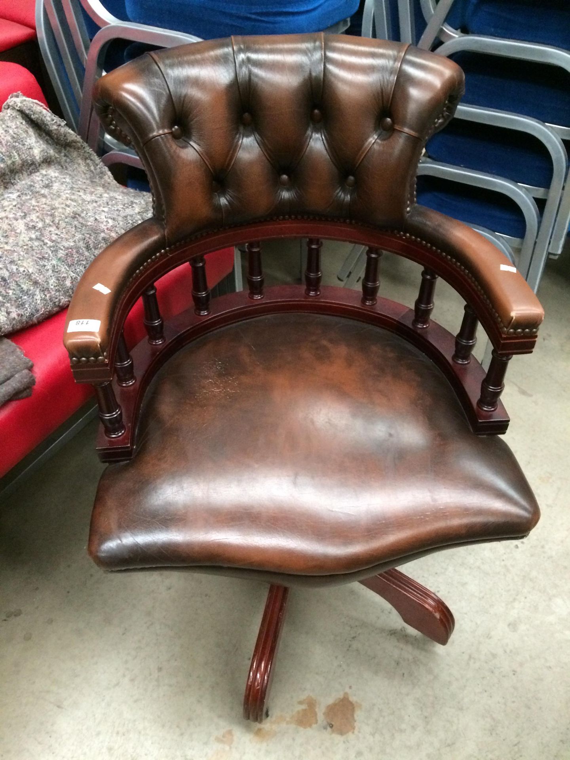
how wide would u say the curved wooden chair frame at [346, 303] is 55.8 cm.
What does the brown leather armchair at [309, 359] measure lengthwise? 88.5 cm.
Distance from camera: which is greater, the curved wooden chair frame at [346, 303] or the brown leather seat cushion at [305, 460]? The curved wooden chair frame.
